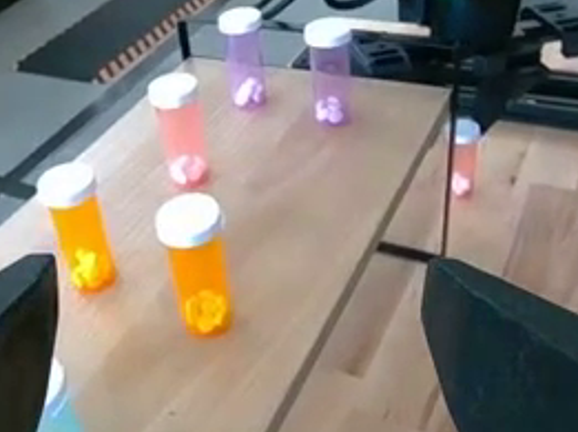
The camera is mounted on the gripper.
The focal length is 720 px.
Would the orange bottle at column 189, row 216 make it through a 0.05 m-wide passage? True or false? true
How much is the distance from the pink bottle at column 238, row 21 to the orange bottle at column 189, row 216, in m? 0.194
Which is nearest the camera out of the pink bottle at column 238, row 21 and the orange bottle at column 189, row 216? orange bottle
